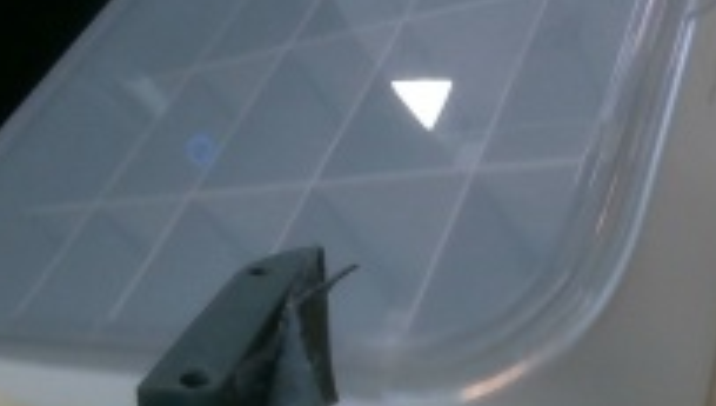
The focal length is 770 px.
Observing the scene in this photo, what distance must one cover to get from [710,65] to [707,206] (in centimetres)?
3.6

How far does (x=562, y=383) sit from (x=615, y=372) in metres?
0.01

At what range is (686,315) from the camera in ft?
0.56

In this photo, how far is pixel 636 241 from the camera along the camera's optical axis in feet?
0.48

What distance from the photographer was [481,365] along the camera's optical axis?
0.14 m

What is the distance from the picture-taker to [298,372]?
0.08 metres

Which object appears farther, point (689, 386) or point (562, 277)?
point (689, 386)

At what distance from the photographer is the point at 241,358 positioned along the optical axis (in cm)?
7.4

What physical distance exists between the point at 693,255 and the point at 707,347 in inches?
1.04

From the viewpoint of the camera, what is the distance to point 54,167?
1.081 feet

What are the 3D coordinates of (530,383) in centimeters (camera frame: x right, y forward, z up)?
(3.3, 14.1, -3.4)

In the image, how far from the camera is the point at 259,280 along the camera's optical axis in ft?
0.30

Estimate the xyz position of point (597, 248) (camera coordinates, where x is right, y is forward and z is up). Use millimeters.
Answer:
(47, 146, -9)

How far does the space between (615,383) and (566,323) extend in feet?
0.07

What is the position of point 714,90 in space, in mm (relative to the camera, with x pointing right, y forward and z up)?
(93, 191, 30)

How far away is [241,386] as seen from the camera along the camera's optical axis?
73 mm

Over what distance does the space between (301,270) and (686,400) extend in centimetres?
11.8

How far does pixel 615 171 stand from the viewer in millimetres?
155

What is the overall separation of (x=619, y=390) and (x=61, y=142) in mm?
268
